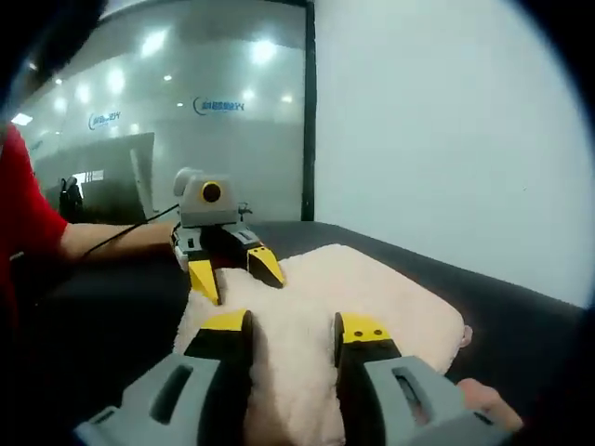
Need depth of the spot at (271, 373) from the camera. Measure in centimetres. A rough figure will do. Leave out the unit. 8
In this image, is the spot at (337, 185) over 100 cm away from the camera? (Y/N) N
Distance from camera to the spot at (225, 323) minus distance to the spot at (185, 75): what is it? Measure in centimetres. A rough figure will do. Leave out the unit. -55
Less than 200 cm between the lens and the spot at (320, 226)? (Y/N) Y
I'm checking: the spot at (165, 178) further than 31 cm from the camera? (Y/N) Y
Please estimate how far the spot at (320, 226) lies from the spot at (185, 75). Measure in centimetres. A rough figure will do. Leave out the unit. 97
